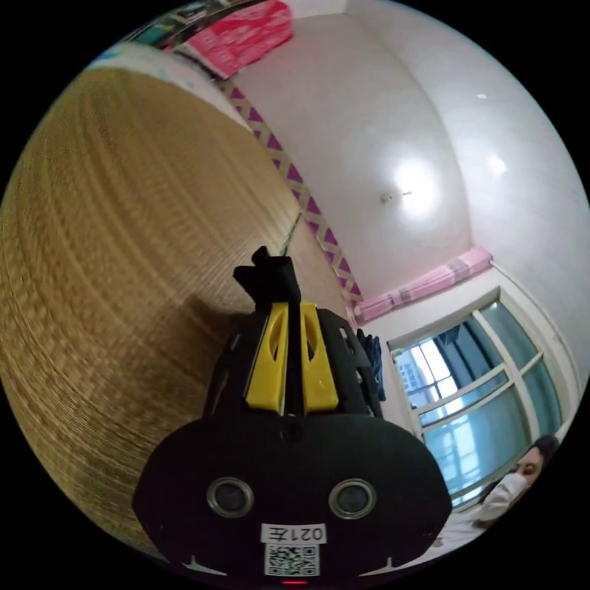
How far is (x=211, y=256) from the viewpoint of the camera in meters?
0.270

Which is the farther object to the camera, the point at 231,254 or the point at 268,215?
the point at 268,215

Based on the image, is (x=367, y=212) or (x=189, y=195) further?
(x=367, y=212)

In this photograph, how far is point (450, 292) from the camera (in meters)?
1.699

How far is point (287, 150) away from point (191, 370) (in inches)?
79.87

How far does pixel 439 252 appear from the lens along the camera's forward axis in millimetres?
1802

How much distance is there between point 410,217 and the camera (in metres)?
1.639

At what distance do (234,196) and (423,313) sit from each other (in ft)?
7.360

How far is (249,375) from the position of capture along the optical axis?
2.75 inches

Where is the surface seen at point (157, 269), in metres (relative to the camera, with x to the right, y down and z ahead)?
(-0.174, -0.037, 0.171)

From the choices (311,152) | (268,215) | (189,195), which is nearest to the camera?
(189,195)

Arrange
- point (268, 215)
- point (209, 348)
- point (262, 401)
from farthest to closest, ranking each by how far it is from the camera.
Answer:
point (268, 215), point (209, 348), point (262, 401)

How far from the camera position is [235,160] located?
0.534m

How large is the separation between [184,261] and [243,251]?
0.553 ft

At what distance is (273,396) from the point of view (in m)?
0.063

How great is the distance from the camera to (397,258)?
1.959 meters

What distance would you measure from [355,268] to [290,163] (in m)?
1.462

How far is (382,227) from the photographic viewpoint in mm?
1778

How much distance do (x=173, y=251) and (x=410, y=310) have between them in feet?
7.789

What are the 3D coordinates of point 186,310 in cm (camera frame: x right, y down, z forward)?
(-14.3, 1.4, 19.5)

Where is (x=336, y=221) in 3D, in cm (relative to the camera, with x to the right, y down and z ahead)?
(43.8, -88.3, 182.5)

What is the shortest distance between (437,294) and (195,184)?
8.352 feet
